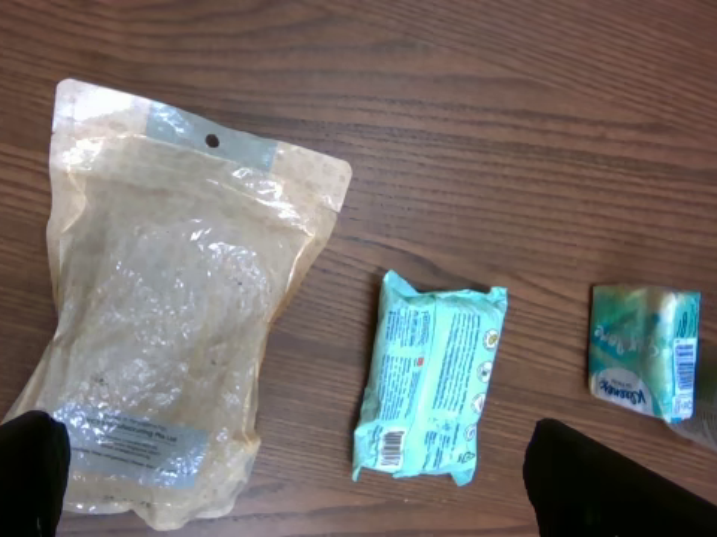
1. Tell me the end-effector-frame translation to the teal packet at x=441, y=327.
Right by 87mm, down by 81mm and forward by 166mm
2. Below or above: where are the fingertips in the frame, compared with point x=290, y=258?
Below
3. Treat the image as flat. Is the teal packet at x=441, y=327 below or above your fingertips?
Above
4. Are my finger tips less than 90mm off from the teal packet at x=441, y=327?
No
